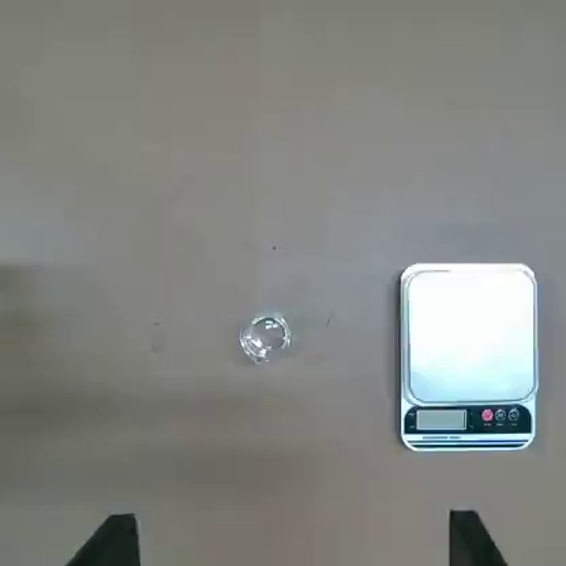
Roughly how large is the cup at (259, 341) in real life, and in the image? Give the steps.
Physical span ≈ 5.6 cm
Opposite edges: (245, 352), (285, 322)
Apparent span = sqrt((285 - 245)^2 + (352 - 322)^2) = 50 px
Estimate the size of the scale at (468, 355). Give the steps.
Physical span ≈ 20.2 cm
Opposite edges: (468, 263), (468, 450)
Apparent span = 450 - 263 = 187 px
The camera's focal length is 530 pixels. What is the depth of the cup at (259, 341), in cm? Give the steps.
Depth = focal length * physical span / apparent span = 530 * 5.6 / 50 = 59.4 cm
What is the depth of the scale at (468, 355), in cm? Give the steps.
Depth = focal length * physical span / apparent span = 530 * 20.2 / 187 = 57.3 cm
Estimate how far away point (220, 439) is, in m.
0.589
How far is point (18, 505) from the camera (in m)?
0.588
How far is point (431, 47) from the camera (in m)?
0.580
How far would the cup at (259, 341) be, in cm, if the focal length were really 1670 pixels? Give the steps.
Depth = focal length * physical span / apparent span = 1670 * 5.6 / 50 = 187.0 cm
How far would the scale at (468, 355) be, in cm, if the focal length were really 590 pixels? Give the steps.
Depth = focal length * physical span / apparent span = 590 * 20.2 / 187 = 63.7 cm
